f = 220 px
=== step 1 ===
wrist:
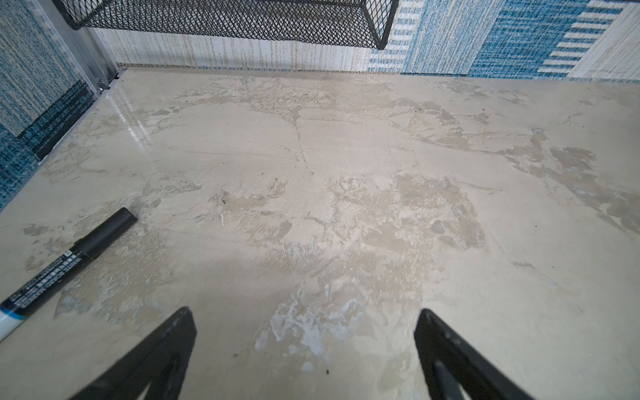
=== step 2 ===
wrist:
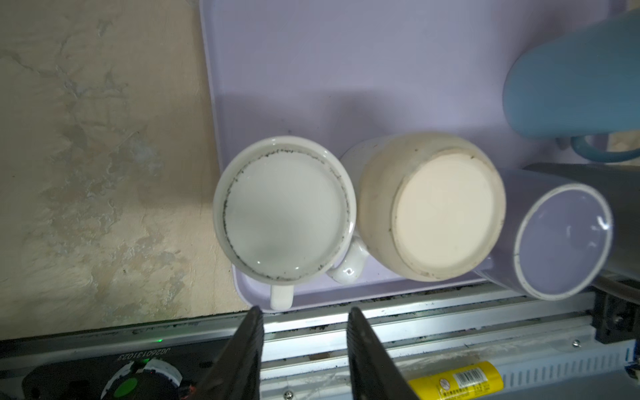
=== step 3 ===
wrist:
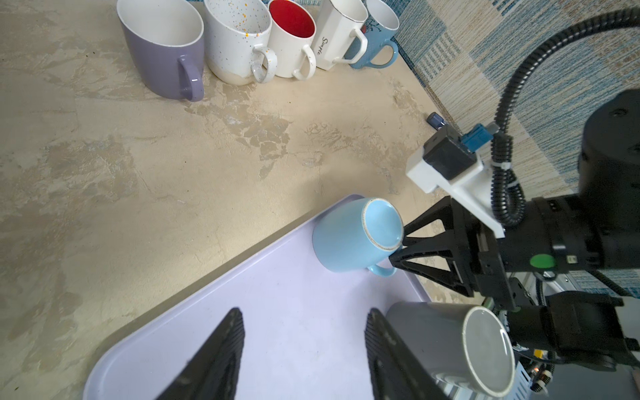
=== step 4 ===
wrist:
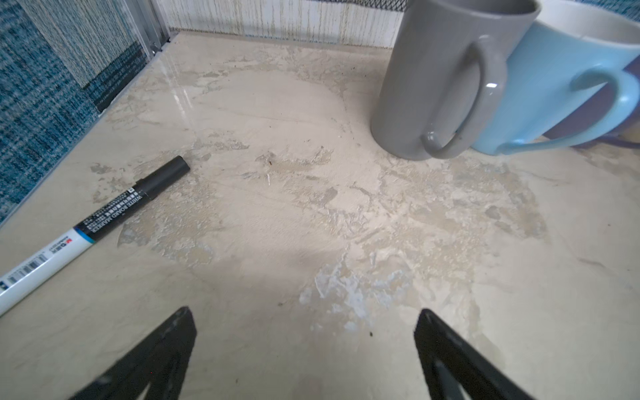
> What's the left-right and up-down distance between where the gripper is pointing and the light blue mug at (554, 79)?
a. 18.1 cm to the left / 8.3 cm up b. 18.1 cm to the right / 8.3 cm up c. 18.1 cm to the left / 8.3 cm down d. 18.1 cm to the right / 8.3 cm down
b. 18.1 cm to the right / 8.3 cm up
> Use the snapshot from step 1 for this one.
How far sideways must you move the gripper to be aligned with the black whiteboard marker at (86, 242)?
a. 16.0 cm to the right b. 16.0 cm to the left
b. 16.0 cm to the left
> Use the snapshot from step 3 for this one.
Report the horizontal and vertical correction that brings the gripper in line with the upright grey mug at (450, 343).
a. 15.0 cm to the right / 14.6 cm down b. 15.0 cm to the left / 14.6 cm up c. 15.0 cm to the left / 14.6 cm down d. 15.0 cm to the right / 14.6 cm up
a. 15.0 cm to the right / 14.6 cm down
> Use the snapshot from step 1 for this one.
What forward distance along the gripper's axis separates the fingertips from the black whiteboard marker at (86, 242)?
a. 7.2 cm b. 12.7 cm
a. 7.2 cm
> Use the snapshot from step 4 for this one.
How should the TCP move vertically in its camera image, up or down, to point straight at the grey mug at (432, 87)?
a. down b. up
b. up
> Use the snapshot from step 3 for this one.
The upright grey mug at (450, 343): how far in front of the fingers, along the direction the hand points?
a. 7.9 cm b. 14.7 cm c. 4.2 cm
a. 7.9 cm
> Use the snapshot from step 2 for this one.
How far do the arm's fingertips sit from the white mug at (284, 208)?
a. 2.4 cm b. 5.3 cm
b. 5.3 cm
